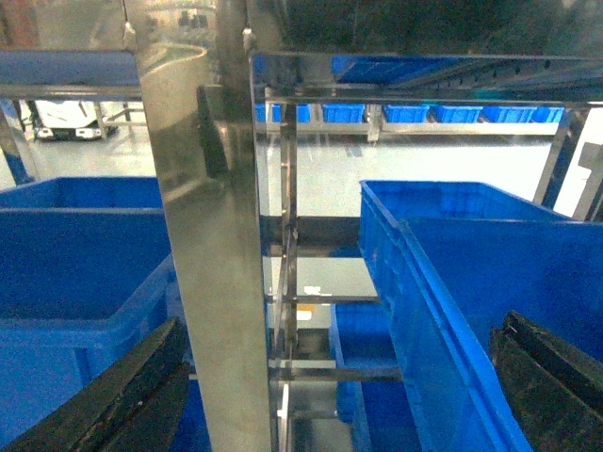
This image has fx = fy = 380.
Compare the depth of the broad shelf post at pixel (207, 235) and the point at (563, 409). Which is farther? It would be the broad shelf post at pixel (207, 235).
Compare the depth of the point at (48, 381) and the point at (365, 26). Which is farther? It would be the point at (48, 381).
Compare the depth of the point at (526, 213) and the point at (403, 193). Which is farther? It would be the point at (403, 193).
